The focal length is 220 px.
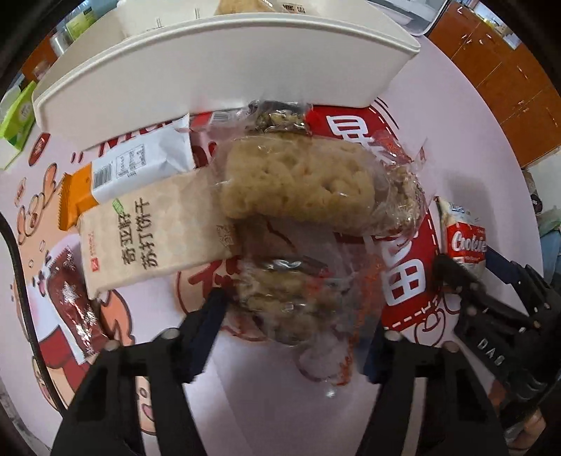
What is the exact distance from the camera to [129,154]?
11.4cm

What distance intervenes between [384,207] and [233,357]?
0.412ft

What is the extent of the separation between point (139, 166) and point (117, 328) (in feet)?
0.365

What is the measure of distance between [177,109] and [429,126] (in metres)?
0.256

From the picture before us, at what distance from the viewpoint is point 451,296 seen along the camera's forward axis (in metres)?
0.139

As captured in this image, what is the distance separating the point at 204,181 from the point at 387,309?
0.481 feet

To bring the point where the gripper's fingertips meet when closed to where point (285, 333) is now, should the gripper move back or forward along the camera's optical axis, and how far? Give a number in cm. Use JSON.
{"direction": "back", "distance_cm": 3.4}

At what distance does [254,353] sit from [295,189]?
97 mm

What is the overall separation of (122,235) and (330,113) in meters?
0.184

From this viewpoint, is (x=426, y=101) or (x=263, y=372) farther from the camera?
(x=426, y=101)

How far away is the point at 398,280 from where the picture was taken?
0.136 m

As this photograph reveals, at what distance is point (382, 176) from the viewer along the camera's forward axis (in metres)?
0.120

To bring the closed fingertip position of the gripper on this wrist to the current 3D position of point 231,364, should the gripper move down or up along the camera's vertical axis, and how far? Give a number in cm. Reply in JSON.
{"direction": "down", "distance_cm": 4.4}

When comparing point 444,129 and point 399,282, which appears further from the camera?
point 444,129

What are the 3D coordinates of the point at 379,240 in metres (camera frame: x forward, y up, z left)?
(0.141, -0.002, -0.071)

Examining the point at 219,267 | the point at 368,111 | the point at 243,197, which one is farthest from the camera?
the point at 368,111

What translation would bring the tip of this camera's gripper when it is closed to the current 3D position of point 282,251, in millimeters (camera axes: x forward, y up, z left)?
(1, 26, -2)

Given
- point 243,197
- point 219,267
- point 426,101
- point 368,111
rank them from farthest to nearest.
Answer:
point 426,101 > point 368,111 > point 219,267 > point 243,197

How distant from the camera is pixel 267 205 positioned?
0.102m

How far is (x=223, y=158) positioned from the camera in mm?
109

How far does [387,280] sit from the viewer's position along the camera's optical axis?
13.6 cm

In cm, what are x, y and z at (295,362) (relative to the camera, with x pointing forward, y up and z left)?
(11.9, -7.8, -1.0)

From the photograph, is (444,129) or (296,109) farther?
(444,129)

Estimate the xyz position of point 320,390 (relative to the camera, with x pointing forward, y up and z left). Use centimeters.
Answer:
(11.6, -10.2, -2.8)

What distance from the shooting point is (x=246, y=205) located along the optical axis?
10.3 centimetres

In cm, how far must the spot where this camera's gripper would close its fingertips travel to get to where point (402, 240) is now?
9.9

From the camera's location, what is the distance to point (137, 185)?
0.116 meters
